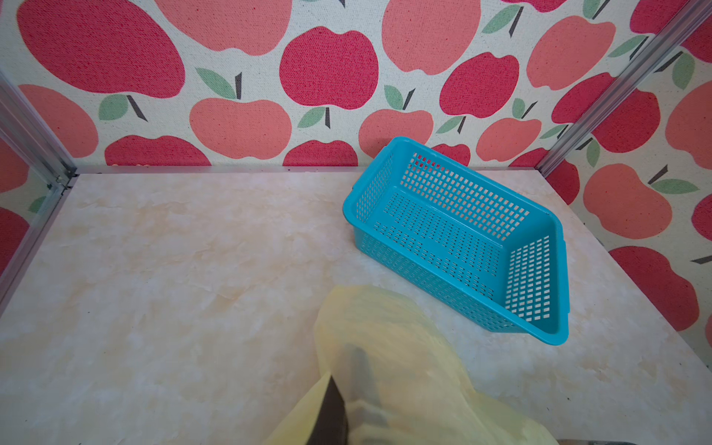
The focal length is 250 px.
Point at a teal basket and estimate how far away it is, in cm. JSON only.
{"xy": [456, 232], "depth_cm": 54.0}
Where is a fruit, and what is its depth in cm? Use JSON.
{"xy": [100, 43], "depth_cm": 36.2}
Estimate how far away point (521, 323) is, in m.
0.330
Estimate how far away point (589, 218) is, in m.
0.693
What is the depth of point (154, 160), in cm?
51.2
